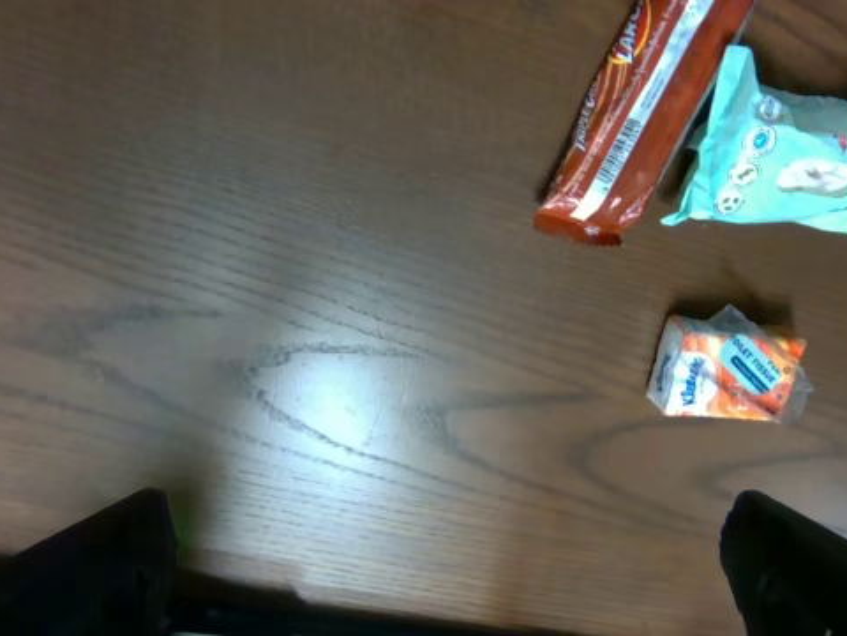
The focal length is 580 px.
Query: Let's figure out how wide the small orange packet at (727, 373) is. Use inches. A rough figure will do.
Result: About 3 inches across.
